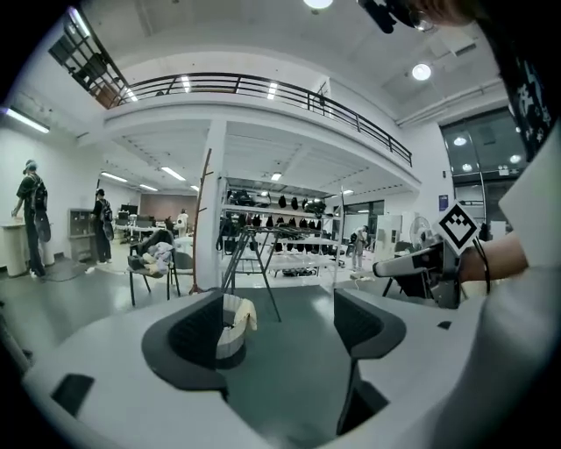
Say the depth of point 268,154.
304.3 cm

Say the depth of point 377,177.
345.1 cm

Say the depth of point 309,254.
270.8 cm

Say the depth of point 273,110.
166.7 cm

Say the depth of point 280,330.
100.2 cm

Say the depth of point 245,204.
185.8 cm

